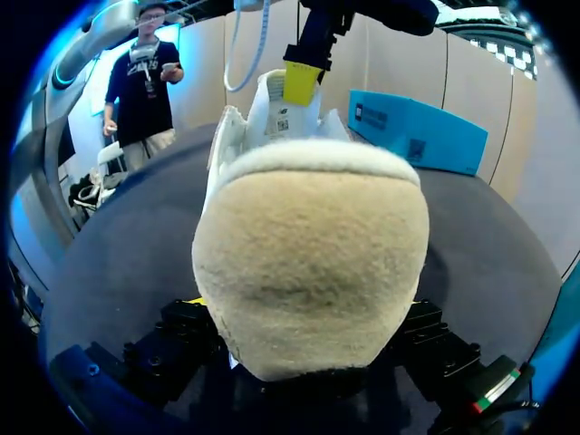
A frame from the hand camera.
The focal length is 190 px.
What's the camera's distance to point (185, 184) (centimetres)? Around 26.9 centimetres.
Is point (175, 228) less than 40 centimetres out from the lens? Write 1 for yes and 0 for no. 1
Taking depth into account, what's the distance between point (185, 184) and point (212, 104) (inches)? My estimate is 72.7 inches.
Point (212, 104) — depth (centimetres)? 151.9 centimetres from the camera.
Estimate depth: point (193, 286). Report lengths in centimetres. 13.4 centimetres, roughly.
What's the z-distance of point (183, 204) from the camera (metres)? That's 0.225 metres.
